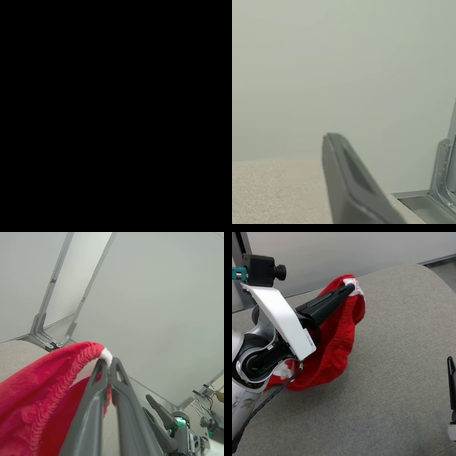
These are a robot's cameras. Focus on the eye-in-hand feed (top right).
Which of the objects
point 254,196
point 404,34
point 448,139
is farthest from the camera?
point 448,139

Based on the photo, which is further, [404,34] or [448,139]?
[448,139]

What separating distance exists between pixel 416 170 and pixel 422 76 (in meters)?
0.28

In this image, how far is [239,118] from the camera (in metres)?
0.83

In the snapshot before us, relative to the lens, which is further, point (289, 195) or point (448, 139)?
point (448, 139)

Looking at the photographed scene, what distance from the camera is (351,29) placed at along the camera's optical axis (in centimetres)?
88.7

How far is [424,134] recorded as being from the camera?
109.4 centimetres

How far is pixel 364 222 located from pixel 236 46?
75.5cm

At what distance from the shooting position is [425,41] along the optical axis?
38.95 inches

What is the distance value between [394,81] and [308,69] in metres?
0.24

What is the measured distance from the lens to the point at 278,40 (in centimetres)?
81.4

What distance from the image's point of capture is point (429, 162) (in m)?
1.14

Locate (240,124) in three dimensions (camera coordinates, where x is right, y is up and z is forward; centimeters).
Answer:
(-25.0, -3.0, 83.7)

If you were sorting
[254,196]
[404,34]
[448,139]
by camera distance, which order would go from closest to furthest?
[254,196] < [404,34] < [448,139]

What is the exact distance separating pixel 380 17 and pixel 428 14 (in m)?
0.13

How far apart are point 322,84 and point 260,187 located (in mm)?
487

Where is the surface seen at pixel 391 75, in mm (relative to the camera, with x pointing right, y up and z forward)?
(115, 95, 980)

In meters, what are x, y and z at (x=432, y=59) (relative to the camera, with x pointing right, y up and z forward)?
(0.222, 0.139, 1.017)

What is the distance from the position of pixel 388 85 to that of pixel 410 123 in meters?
0.14

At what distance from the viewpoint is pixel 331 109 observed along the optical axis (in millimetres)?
937

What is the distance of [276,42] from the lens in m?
0.81

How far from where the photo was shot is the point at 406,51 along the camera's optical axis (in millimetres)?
976
